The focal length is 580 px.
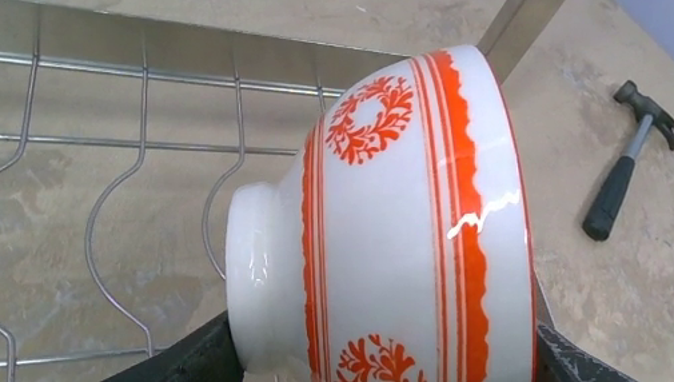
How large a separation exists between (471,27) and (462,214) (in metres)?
0.368

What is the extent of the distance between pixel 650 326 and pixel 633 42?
0.298 metres

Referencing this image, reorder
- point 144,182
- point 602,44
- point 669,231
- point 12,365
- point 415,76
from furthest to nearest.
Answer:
point 602,44, point 669,231, point 144,182, point 12,365, point 415,76

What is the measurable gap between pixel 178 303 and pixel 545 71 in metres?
0.322

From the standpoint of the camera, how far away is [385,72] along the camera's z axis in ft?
0.403

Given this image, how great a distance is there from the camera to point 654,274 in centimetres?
34.4

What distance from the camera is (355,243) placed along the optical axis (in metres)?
0.103

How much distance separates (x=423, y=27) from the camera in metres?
0.411

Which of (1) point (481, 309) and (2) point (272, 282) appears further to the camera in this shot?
(2) point (272, 282)

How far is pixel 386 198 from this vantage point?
4.02 inches

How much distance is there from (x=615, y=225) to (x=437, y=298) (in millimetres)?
311

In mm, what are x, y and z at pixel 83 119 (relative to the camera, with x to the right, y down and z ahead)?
(-117, -33, 287)

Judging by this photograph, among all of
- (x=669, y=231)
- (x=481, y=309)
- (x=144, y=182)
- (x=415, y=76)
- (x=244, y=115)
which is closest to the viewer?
(x=481, y=309)

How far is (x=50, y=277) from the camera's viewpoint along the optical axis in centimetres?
24.1

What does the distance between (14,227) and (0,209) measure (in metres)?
0.010

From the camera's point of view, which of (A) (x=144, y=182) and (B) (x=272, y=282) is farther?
(A) (x=144, y=182)

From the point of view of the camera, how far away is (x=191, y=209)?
27.7 centimetres

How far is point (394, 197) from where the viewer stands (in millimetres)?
101

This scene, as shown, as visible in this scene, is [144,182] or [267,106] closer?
[144,182]

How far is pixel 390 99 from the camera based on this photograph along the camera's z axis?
0.113 meters

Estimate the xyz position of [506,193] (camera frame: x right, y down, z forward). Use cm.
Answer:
(2.9, 0.0, 9.6)

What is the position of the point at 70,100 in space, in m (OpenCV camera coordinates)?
(-0.124, -0.042, 0.290)

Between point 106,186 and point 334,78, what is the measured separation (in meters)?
0.113
